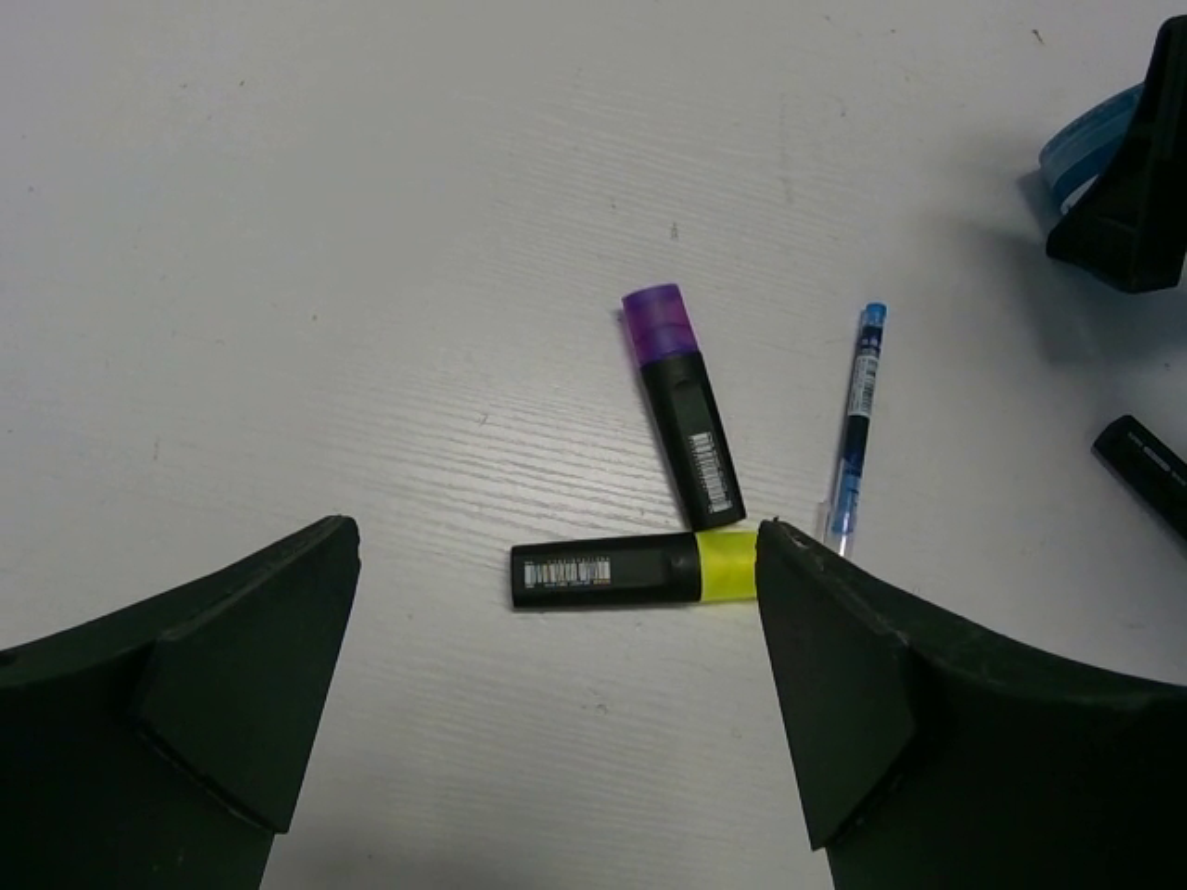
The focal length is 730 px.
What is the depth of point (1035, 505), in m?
0.326
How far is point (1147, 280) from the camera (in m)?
0.296
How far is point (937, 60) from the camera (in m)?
0.384
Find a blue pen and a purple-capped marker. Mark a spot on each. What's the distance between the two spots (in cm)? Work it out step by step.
Blue pen: at (842, 510), depth ≈ 30.5 cm
Purple-capped marker: at (670, 360), depth ≈ 30.0 cm
Difference in the image plane ≈ 9.6 cm
Depth difference = 30.5 - 30.0 = 0.5 cm
Total distance = sqrt(difference in the image plane^2 + depth difference^2) = sqrt(9.6^2 + 0.5^2) = 9.6 cm
